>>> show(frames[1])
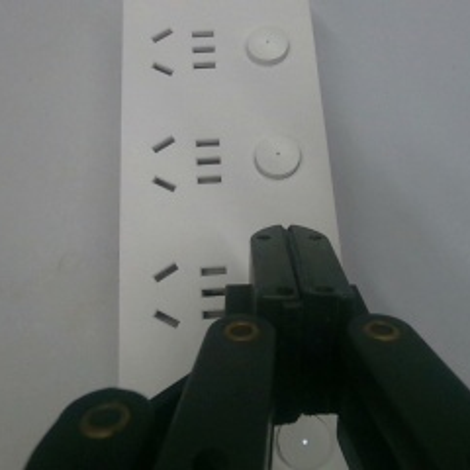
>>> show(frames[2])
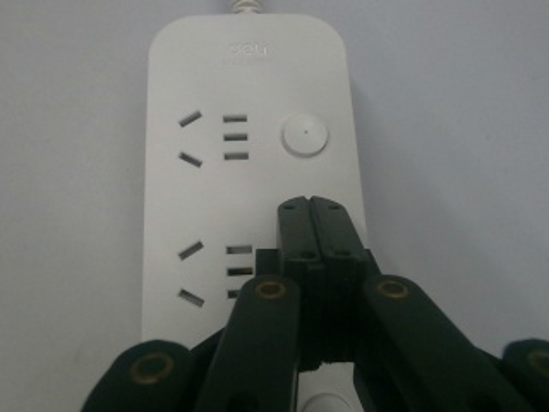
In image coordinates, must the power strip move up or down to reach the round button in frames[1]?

Up

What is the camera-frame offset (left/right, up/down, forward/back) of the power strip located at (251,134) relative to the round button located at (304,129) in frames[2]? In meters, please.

0.017 m to the left, then 0.002 m down, then 0.000 m forward

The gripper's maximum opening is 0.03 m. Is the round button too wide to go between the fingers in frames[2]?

Nope

